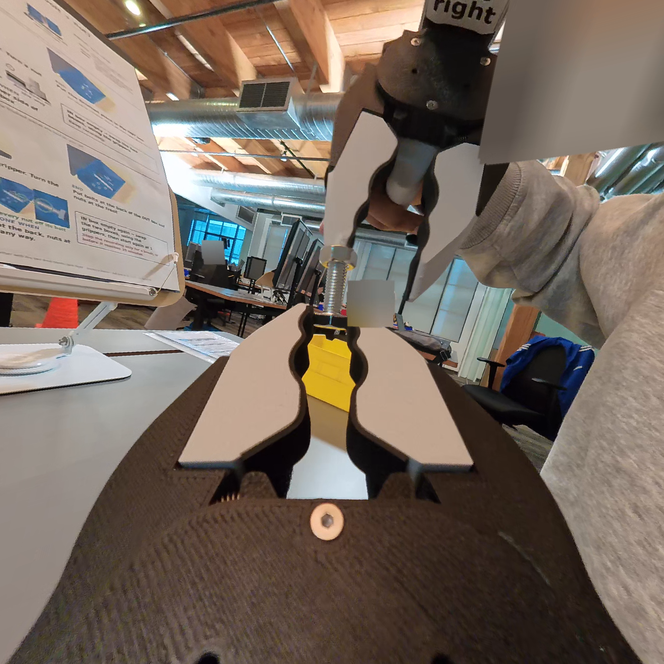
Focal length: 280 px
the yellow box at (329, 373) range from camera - 21.5 inches
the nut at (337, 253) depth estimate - 5.2 inches
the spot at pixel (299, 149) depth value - 188.1 inches
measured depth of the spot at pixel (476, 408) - 3.0 inches
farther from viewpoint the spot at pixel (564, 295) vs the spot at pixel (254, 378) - the spot at pixel (564, 295)
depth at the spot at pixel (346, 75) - 121.2 inches
